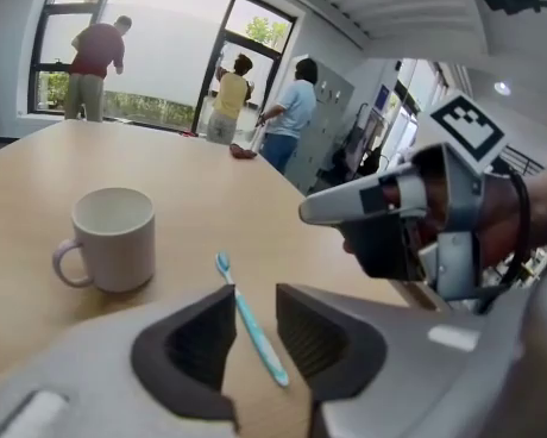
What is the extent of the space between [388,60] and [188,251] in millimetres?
4222

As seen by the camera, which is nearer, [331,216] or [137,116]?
[331,216]

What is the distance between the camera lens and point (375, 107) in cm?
280.3

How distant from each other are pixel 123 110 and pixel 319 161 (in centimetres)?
276.2

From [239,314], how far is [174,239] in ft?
0.476

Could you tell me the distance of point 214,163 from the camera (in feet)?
1.853

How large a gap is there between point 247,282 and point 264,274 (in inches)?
1.33

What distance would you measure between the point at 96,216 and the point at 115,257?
1.92 inches

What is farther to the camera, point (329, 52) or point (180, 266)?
point (329, 52)

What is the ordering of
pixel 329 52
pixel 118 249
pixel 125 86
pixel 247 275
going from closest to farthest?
pixel 118 249 < pixel 247 275 < pixel 125 86 < pixel 329 52

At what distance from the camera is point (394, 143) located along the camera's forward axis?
4057 millimetres

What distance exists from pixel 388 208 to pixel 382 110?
4008 mm

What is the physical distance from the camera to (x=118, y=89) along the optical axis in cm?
135.3

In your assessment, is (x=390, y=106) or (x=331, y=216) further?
(x=390, y=106)

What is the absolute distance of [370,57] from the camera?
205.5cm

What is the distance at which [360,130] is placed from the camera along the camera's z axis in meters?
2.630

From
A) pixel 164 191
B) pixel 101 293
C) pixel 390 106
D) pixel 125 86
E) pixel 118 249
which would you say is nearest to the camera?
pixel 118 249

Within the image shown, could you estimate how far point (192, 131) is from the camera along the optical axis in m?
2.060

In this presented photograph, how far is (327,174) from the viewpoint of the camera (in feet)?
10.059

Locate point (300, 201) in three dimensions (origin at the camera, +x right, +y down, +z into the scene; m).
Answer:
(0.084, -0.053, 0.561)

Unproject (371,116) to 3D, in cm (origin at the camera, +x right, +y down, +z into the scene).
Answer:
(165.0, -161.4, 251.5)

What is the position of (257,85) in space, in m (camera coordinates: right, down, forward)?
(-0.170, -1.816, 2.045)

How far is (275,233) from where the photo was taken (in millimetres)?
371
